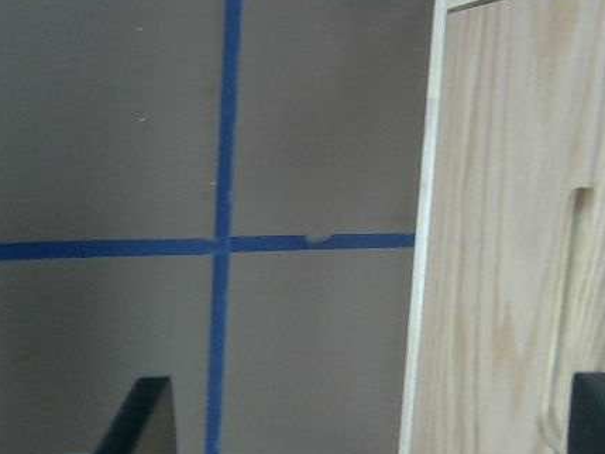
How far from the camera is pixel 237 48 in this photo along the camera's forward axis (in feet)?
1.264

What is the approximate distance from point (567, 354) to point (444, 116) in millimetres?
170

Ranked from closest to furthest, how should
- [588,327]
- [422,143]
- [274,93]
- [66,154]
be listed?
[588,327] < [66,154] < [274,93] < [422,143]

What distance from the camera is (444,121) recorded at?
40.4 cm

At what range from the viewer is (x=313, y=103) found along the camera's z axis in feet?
1.325

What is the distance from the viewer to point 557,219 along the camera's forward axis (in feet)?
0.986

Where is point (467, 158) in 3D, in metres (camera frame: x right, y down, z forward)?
(0.096, -0.040, 0.380)

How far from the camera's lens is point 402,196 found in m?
0.432

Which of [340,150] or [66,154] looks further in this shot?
[340,150]

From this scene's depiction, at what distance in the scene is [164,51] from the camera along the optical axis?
37.4cm

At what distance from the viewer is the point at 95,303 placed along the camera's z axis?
0.387 m

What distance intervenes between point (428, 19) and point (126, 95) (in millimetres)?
192

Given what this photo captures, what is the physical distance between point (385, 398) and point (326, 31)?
9.73 inches

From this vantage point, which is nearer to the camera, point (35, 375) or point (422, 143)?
point (35, 375)

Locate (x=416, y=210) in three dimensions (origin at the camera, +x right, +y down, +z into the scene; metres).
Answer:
(0.076, -0.011, 0.438)

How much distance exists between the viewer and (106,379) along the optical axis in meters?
0.396

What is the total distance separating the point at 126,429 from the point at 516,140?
0.874 feet

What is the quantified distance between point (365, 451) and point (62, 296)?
0.752 feet

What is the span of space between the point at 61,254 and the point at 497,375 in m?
0.250

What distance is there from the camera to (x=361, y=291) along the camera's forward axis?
1.429 ft

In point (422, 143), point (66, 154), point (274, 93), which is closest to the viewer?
point (66, 154)

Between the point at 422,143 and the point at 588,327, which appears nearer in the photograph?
the point at 588,327

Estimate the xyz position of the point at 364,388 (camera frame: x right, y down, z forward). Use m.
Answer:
(0.042, 0.110, 0.449)
